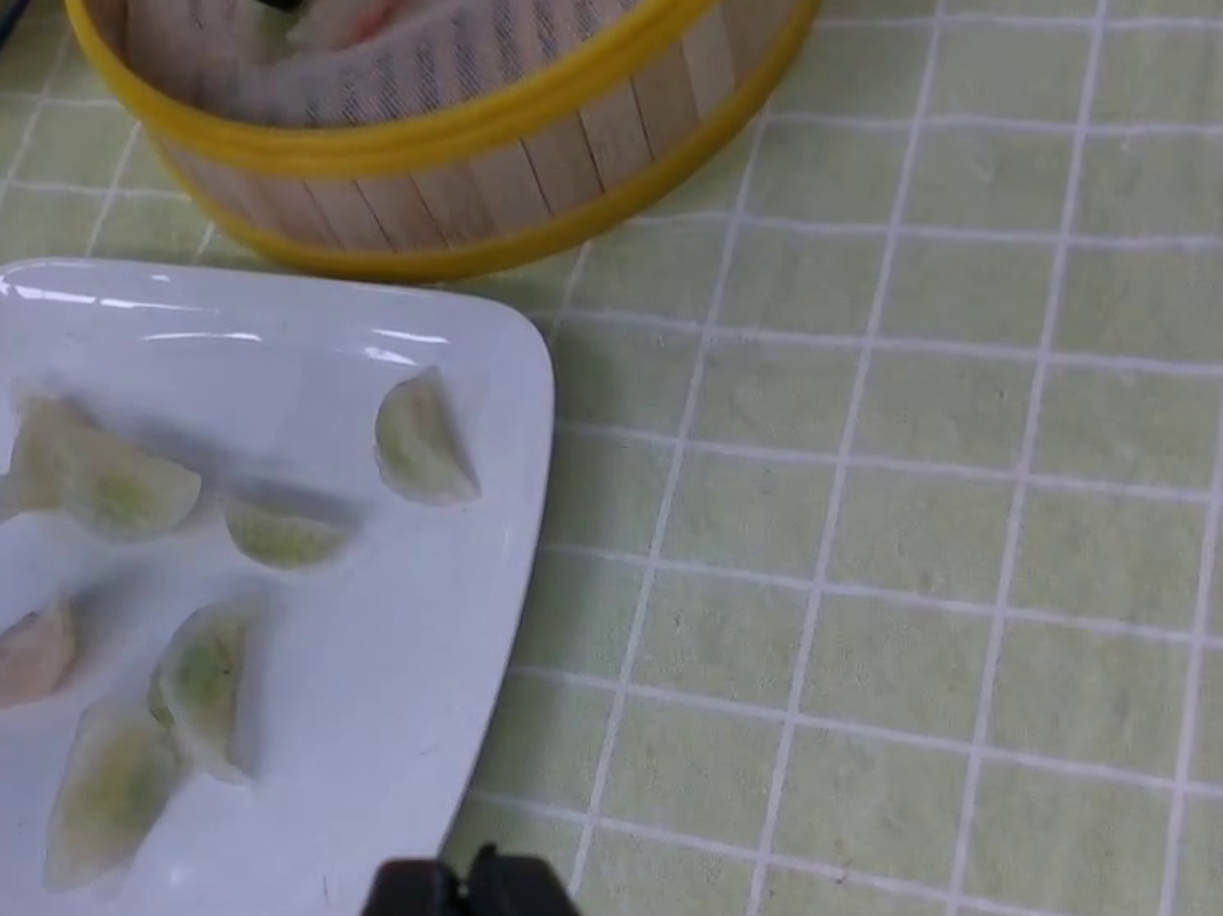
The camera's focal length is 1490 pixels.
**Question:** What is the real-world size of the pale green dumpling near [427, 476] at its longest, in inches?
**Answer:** around 1.6 in

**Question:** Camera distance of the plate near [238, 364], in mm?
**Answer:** around 506 mm

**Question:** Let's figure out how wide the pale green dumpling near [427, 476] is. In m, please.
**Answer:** around 0.026 m

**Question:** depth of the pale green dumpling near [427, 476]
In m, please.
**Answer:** around 0.458 m

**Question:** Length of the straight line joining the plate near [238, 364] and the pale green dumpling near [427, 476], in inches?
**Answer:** around 3.5 in

